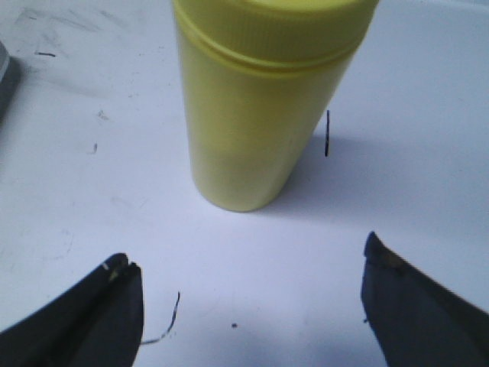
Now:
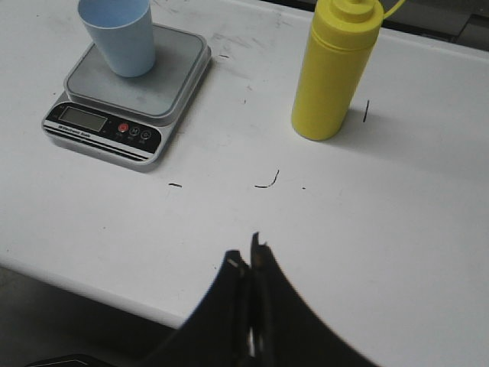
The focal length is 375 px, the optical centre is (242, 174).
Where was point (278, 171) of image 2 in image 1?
[179, 296]
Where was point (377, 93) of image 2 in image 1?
[336, 94]
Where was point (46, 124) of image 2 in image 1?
out of view
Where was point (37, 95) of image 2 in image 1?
out of view
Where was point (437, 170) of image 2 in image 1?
[462, 232]
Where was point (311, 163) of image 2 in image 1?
[242, 263]
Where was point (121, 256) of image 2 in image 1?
out of view
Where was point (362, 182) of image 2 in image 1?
[342, 285]
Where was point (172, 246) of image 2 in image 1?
out of view
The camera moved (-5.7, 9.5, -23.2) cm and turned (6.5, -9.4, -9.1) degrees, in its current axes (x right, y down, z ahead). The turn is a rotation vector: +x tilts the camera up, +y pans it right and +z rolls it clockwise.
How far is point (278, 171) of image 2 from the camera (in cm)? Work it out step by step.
Same point in image 1: (179, 296)
Lens distortion: small
Without the rotation = (179, 296) rotated by (-6.5, 9.4, 9.1) degrees = (217, 335)
Shift in y = 335 - 171 = 164 px
Pixels from centre = 335 - 174 = 161 px
Depth = (focal length * move down - pixels from centre * move ahead) / shift = (375 * 9.5 - 161 * (-23.2)) / 164 = (3562.5 - (-3735.2)) / 164 = 7297.7 / 164 = 44.5 cm
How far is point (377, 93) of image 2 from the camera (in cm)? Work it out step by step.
Same point in image 1: (336, 94)
Lens distortion: small
Without the rotation = (336, 94) rotated by (-6.5, 9.4, 9.1) degrees = (411, 156)
Shift in y = 156 - 93 = 63 px
Pixels from centre = 156 - 174 = -18 px
Depth = (focal length * move down - pixels from centre * move ahead) / shift = (375 * 9.5 - (-18) * (-23.2)) / 63 = (3562.5 - 417.6) / 63 = 3144.9 / 63 = 49.9 cm
